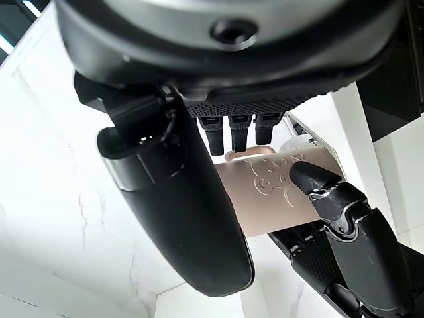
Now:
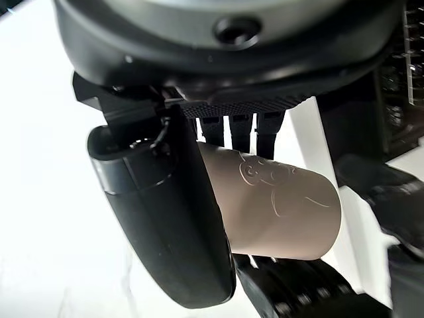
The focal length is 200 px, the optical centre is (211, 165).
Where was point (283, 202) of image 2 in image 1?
[320, 166]
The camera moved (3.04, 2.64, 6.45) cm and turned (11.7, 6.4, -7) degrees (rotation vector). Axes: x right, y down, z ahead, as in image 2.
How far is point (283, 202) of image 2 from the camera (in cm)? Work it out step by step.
In image 1: (320, 166)
Lens distortion: small
Without the rotation = (320, 166) rotated by (-11.7, -6.4, 7) degrees = (292, 218)
Disparity in y = 218 - 202 = 16 px
Pixels from centre = 218 - 165 = 53 px
Depth = (focal length * move down - pixels from centre * move ahead) / disparity = (200 * 2.64 - 53 * 6.45) / 16 = (528 - 341.85) / 16 = 186.15 / 16 = 11.6 cm
